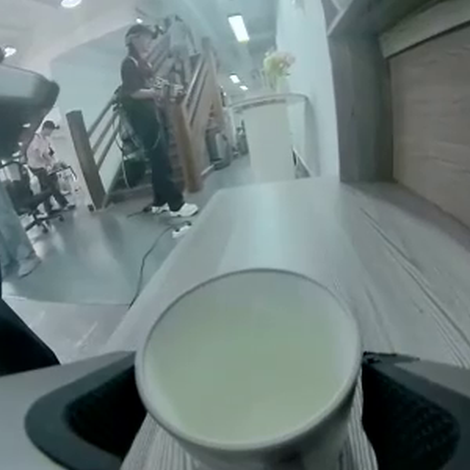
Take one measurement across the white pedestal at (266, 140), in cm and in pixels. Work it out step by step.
Real size ≈ 27.3 cm
Opposite edges: (248, 143), (290, 138)
Size in pixels = √((290 − 248)² + (143 − 138)²) = 42 px
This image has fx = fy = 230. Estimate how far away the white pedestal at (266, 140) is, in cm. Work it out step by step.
Depth = focal length × real size / size in pixels = 230 × 27.3 / 42 = 149.5 cm
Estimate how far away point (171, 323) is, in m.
0.099
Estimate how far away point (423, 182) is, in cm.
38.8
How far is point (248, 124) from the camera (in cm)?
141.0
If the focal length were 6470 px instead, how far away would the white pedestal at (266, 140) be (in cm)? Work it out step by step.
Depth = focal length × real size / size in pixels = 6470 × 27.3 / 42 = 4205.5 cm
